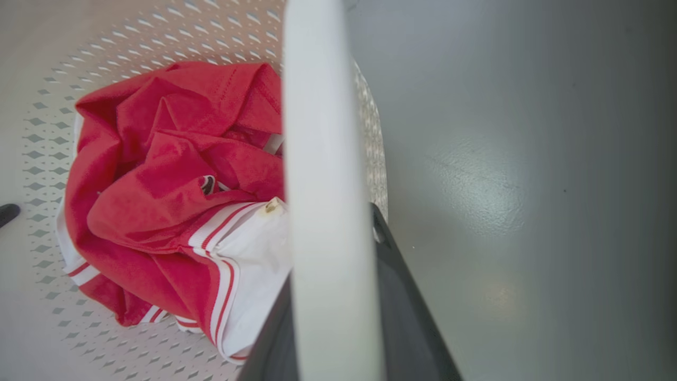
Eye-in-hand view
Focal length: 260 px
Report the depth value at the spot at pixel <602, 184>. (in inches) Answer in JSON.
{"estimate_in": 7.4}

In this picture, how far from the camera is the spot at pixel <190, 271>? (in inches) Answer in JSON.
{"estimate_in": 6.3}

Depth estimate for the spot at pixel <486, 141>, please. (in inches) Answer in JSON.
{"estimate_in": 8.5}

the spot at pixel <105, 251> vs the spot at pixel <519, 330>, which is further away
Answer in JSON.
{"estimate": "spot at pixel <519, 330>"}

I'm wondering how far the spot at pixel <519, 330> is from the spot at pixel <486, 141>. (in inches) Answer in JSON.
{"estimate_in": 6.4}

